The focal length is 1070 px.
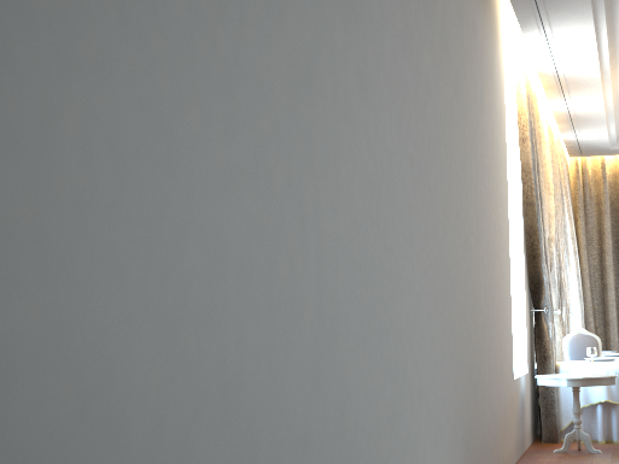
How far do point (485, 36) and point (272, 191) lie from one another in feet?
19.8

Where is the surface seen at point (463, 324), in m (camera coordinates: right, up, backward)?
(1.06, -0.63, -7.29)

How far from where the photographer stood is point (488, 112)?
356 inches

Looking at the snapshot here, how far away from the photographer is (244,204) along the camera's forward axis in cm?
323

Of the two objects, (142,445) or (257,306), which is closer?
(142,445)

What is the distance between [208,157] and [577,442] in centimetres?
876

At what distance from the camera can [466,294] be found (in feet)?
24.4

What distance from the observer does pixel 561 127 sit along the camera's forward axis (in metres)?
15.0

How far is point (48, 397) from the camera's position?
214 centimetres

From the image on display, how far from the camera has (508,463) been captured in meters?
9.47

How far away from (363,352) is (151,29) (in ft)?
7.44

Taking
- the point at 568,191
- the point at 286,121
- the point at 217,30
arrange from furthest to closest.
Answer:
1. the point at 568,191
2. the point at 286,121
3. the point at 217,30

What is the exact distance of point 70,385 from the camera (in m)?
2.22

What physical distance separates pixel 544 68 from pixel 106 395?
32.2ft

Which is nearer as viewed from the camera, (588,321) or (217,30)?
(217,30)

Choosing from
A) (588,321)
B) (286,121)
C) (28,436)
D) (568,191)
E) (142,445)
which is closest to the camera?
(28,436)

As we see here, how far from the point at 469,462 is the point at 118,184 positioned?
537 centimetres

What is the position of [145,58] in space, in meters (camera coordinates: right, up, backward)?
(-0.40, 0.42, -2.60)

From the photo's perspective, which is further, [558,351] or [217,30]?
[558,351]

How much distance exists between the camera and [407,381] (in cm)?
542

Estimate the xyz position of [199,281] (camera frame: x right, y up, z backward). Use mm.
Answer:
(-291, -131, -2884)

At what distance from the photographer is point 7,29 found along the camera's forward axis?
6.68 feet

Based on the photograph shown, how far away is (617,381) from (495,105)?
147 inches
